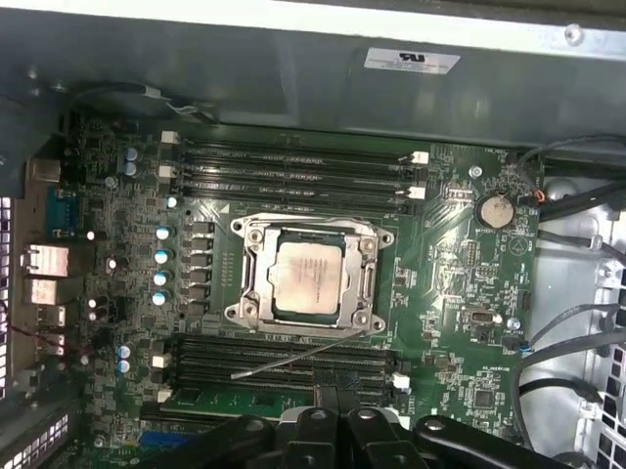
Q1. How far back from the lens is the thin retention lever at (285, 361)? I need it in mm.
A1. 251

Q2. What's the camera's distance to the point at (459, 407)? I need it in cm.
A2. 25.7

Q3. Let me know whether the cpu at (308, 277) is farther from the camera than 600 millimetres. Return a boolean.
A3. False

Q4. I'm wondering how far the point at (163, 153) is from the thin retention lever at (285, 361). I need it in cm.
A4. 15.0

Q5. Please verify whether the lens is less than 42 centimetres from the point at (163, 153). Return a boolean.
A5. True

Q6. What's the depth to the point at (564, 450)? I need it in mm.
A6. 273

